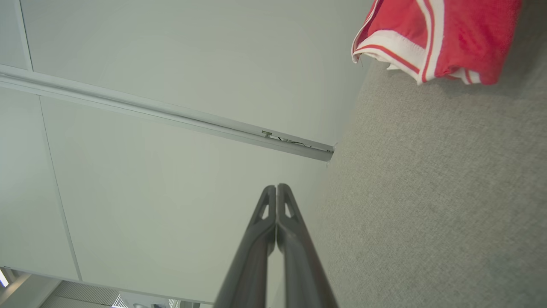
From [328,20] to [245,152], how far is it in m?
0.479

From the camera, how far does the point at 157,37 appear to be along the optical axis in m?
0.614

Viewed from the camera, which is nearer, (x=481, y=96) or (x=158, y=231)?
(x=481, y=96)

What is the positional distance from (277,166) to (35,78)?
86.3cm

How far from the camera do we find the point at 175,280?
1090mm

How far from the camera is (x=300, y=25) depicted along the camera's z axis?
59.4cm

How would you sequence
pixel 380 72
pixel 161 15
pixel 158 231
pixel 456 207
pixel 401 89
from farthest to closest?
pixel 158 231, pixel 161 15, pixel 380 72, pixel 401 89, pixel 456 207

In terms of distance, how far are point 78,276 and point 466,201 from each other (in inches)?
60.94

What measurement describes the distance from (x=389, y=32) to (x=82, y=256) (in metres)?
1.451

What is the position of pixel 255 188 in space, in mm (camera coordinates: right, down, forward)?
(-64, 71, 841)

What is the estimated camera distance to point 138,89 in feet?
2.231

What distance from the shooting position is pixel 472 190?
5.58 inches

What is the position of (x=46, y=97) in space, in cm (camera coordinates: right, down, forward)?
(-77.1, -24.8, 69.3)

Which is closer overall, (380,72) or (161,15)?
(380,72)

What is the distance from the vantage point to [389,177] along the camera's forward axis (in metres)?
0.226

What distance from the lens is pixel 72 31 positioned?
60.6 cm

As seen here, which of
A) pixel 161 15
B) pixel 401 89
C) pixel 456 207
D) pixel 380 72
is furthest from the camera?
pixel 161 15

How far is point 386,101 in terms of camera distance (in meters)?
0.272

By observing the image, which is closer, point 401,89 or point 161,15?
point 401,89

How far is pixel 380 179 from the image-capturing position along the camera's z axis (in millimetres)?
242

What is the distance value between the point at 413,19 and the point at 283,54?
51.9 centimetres

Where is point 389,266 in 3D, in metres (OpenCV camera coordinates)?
(0.112, 0.091, 0.197)

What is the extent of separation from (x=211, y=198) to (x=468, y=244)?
82.7cm
